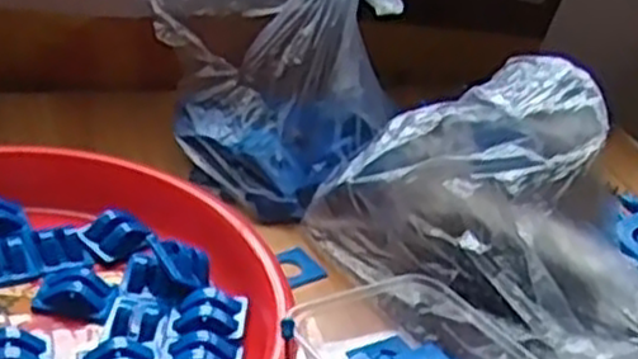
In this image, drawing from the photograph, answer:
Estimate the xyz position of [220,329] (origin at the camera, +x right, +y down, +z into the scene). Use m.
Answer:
(-0.056, 0.084, 0.511)

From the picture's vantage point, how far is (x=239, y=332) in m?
0.51

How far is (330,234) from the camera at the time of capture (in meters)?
0.61

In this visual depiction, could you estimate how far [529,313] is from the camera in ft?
1.72

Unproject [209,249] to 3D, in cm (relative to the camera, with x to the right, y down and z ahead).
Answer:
(-6.9, 4.4, 57.2)

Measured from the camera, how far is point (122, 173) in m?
0.59

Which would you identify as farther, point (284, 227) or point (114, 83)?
point (114, 83)

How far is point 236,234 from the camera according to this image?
1.844 feet

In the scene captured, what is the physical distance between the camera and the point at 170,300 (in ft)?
1.77

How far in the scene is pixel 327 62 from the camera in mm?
636

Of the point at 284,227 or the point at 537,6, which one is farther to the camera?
the point at 537,6

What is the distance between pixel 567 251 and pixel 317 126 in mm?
190

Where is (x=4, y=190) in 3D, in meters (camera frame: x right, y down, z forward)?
(-0.206, 0.008, 0.586)

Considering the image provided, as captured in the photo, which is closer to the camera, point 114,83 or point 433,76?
point 114,83

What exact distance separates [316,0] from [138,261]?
22.1 centimetres

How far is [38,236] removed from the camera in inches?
22.01

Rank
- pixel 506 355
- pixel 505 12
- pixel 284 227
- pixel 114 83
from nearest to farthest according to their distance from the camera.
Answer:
1. pixel 506 355
2. pixel 284 227
3. pixel 114 83
4. pixel 505 12

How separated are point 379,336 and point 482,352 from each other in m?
0.06

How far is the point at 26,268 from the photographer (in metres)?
0.54

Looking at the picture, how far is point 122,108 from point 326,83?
0.632ft

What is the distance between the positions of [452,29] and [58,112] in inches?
14.55

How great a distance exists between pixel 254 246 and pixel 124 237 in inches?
3.41

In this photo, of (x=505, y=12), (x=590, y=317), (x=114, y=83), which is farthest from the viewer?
(x=505, y=12)
